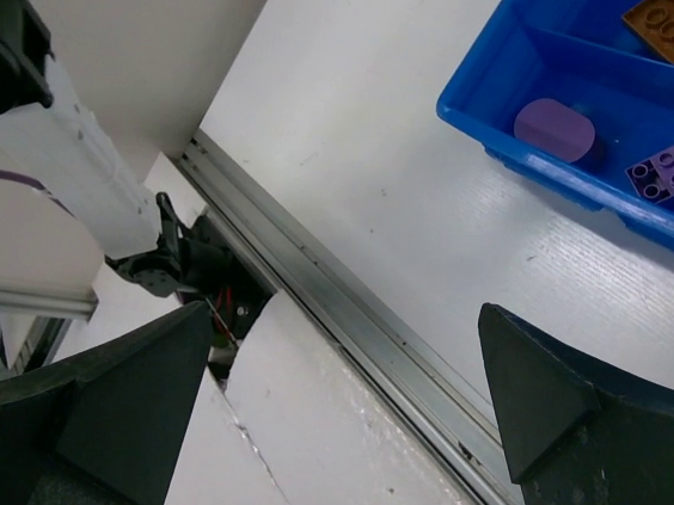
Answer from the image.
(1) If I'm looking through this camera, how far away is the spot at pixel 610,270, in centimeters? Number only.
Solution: 31.8
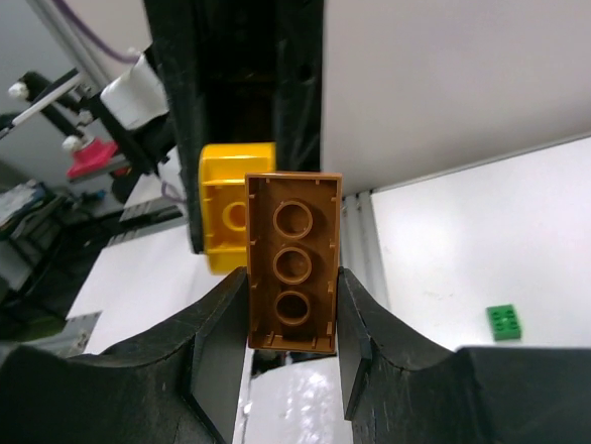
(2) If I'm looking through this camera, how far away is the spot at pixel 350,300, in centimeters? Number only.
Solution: 10.9
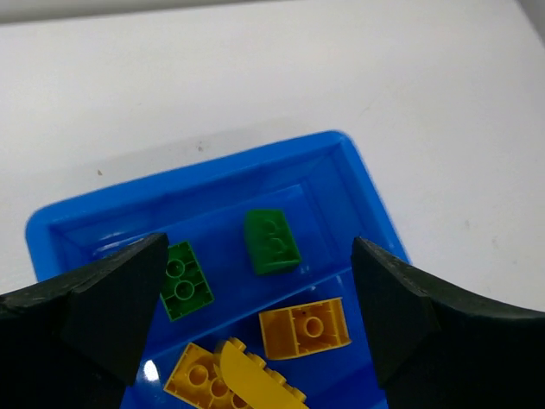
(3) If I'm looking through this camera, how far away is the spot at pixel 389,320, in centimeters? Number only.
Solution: 10.2
